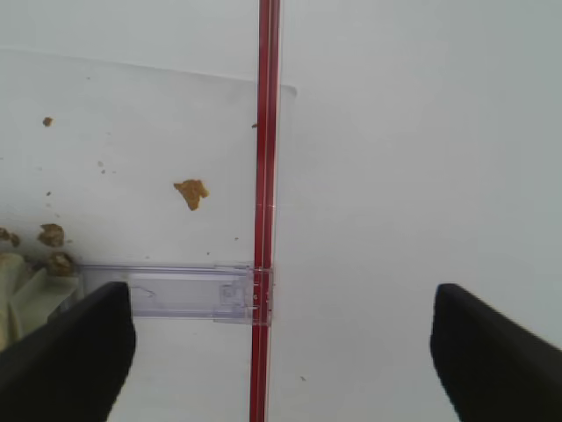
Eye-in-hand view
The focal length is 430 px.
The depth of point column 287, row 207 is 25.4 cm.
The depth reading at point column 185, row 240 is 25.9 cm.
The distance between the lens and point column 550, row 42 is 22.9 cm.
